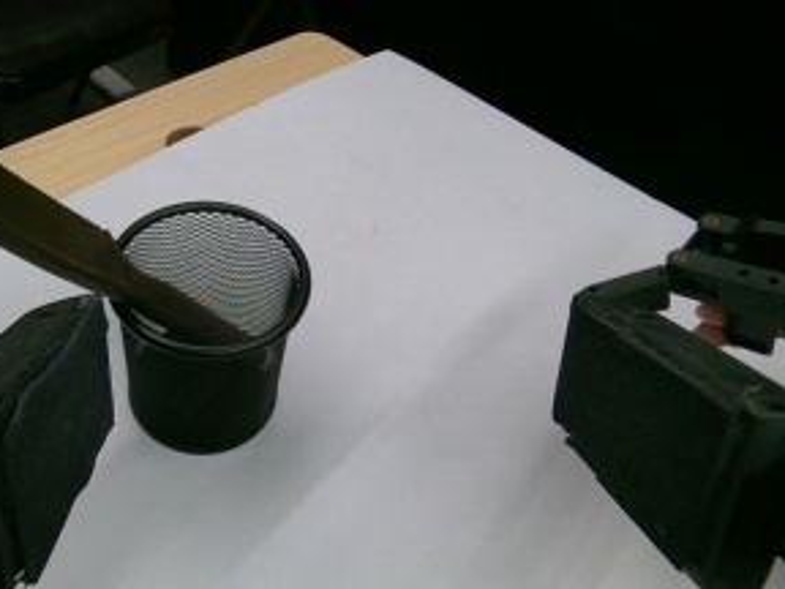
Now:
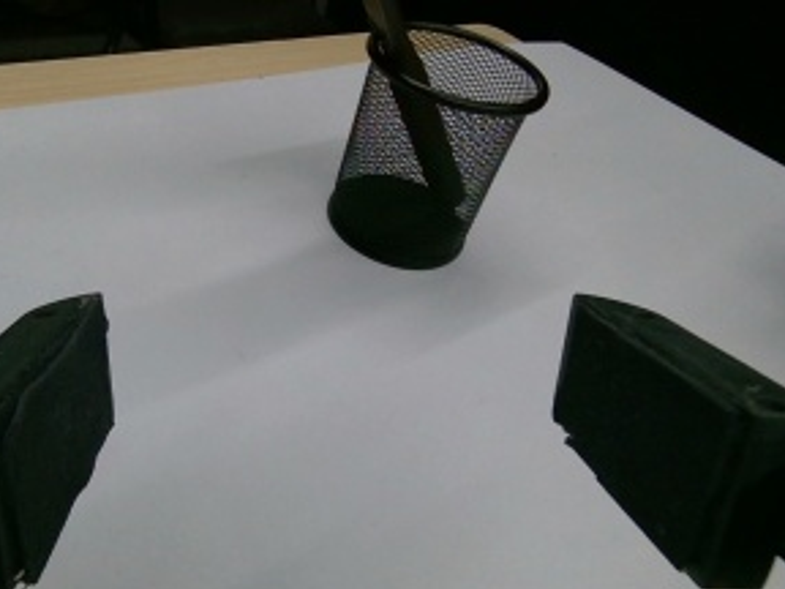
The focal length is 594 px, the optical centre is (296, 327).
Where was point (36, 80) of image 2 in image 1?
out of view
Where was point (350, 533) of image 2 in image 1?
out of view
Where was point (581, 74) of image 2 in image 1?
[407, 96]
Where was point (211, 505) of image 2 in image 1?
out of view
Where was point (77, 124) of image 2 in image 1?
out of view
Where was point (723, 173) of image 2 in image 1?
[549, 200]
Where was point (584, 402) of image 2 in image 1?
on the gripper
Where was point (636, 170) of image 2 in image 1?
[461, 224]
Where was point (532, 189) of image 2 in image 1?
[352, 288]
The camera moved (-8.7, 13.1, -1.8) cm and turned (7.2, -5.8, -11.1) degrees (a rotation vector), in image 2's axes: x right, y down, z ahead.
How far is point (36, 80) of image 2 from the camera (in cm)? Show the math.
Match in image 1: out of view, so can't triangulate
Depth by eye ≈ 42.6 cm
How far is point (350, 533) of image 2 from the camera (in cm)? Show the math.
Match in image 1: out of view, so can't triangulate
Depth by eye ≈ 21.8 cm
